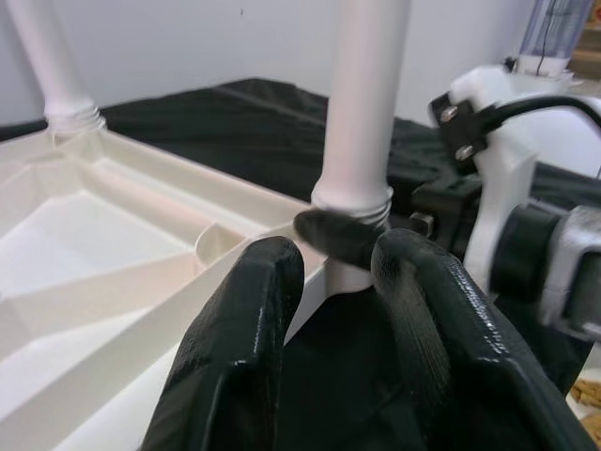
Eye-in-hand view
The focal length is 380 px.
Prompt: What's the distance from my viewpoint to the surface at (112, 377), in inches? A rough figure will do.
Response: About 6 inches.

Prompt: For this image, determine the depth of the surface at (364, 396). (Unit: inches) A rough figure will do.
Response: About 7 inches.

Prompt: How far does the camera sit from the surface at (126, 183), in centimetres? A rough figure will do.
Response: About 31 centimetres.

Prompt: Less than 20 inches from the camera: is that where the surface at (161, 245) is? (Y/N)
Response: Y.

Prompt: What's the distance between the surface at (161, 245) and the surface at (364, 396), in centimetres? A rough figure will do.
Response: About 17 centimetres.

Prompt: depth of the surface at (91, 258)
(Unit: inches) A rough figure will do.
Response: About 10 inches.

